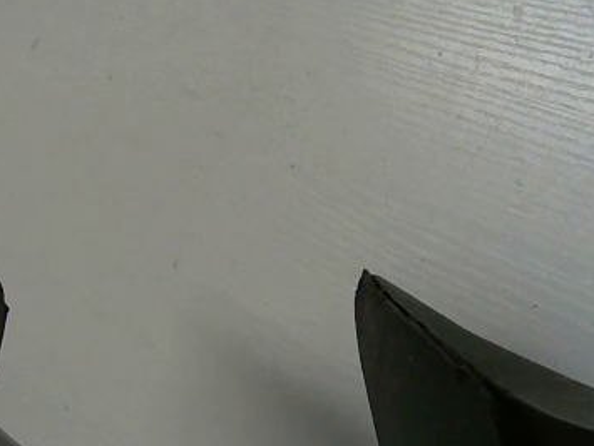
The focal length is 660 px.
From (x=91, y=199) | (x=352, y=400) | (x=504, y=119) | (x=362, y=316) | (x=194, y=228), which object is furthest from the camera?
(x=91, y=199)

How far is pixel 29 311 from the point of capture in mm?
333

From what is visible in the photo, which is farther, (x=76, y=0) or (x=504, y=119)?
(x=76, y=0)

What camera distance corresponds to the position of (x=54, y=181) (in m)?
0.326

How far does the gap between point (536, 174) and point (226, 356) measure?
145mm

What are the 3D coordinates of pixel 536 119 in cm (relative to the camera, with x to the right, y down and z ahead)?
(8.2, -3.6, 24.1)

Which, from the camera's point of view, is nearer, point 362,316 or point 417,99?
point 362,316

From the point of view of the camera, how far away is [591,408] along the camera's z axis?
3.20 inches

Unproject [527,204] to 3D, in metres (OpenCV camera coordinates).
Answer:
(0.080, -0.007, 0.242)

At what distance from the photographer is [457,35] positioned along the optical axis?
250 millimetres

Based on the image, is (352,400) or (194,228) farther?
(194,228)

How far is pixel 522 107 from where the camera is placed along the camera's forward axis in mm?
242

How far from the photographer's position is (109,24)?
0.312 metres

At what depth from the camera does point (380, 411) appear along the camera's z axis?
13.3 centimetres

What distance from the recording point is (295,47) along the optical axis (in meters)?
0.275

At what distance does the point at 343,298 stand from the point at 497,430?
7.30 inches

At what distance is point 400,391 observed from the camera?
120 mm

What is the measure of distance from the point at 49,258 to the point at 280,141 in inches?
5.57

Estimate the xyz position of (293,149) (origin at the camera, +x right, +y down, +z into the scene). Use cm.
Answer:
(-0.2, -3.1, 27.5)

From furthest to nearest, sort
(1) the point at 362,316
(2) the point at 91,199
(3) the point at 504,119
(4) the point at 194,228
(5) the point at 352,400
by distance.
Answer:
(2) the point at 91,199 > (4) the point at 194,228 > (5) the point at 352,400 > (3) the point at 504,119 > (1) the point at 362,316

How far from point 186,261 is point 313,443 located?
0.095m

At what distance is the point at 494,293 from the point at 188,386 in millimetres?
139

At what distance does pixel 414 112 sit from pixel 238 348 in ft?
0.402
